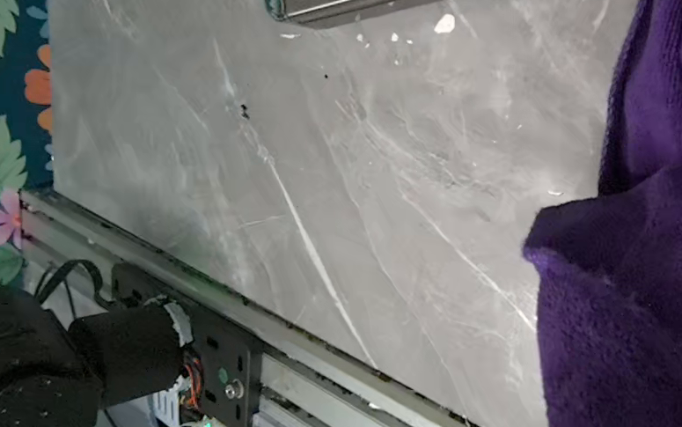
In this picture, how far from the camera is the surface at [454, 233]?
309 millimeters.
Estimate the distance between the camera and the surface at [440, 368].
323 millimeters.
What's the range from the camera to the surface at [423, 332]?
331 millimeters.
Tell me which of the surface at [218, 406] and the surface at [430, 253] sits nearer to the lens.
The surface at [430, 253].
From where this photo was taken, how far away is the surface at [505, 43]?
277 millimeters.
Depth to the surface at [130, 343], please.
482 millimeters.
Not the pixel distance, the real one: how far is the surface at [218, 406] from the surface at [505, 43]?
336 millimeters.
